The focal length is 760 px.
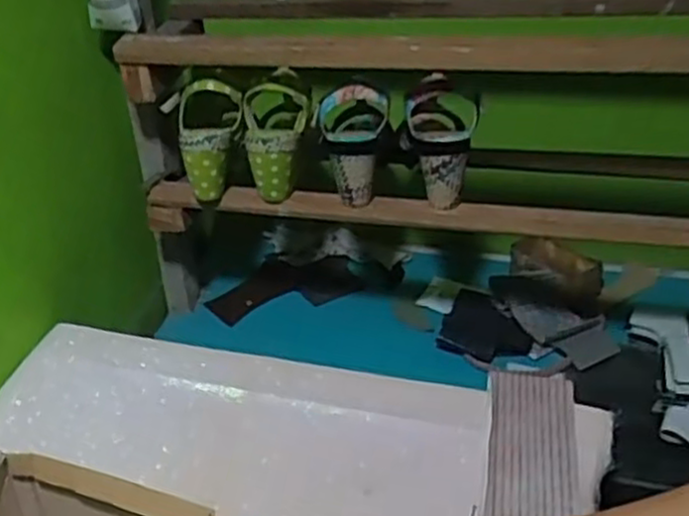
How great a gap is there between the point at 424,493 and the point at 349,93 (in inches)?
17.08

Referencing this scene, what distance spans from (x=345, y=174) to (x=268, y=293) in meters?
0.376

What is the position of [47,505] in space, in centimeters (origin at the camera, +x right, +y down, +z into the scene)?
(-25.1, 21.0, 62.1)

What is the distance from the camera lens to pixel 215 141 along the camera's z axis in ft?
2.900

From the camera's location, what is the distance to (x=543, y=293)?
1121 millimetres

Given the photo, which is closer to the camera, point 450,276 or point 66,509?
point 66,509

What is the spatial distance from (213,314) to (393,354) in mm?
275

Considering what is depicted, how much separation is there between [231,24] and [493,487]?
2.148ft

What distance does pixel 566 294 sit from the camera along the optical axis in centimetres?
112.9

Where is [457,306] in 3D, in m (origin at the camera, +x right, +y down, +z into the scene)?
(0.159, 0.069, 1.119)

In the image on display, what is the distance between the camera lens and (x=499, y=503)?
69.3cm

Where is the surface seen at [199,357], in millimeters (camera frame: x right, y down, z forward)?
(-162, 111, 838)

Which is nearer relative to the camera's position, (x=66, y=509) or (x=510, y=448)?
(x=66, y=509)

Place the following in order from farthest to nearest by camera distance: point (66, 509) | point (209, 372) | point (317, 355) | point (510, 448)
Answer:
point (317, 355) > point (209, 372) > point (510, 448) > point (66, 509)

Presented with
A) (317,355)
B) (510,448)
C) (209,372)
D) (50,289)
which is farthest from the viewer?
(317,355)

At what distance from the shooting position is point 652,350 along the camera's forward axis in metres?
1.051

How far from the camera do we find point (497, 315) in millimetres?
1102

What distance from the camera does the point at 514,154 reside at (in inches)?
41.40

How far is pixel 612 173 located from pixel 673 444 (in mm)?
337

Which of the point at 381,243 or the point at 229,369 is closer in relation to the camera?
the point at 229,369

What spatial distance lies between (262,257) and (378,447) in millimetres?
607

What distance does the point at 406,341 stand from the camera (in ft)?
3.629

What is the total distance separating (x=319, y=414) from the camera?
2.538 feet
